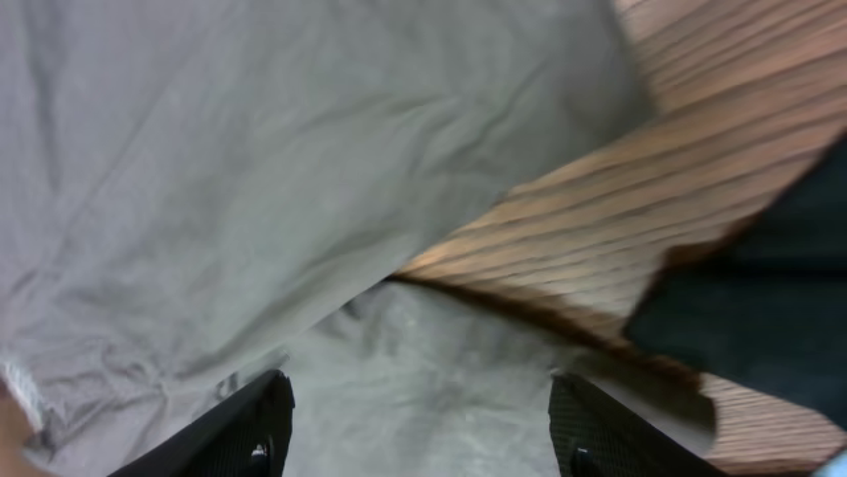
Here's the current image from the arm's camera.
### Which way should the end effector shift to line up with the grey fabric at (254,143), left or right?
Left.

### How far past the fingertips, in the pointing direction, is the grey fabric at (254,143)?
~13.1 cm.

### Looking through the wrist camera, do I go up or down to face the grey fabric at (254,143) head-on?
Up.

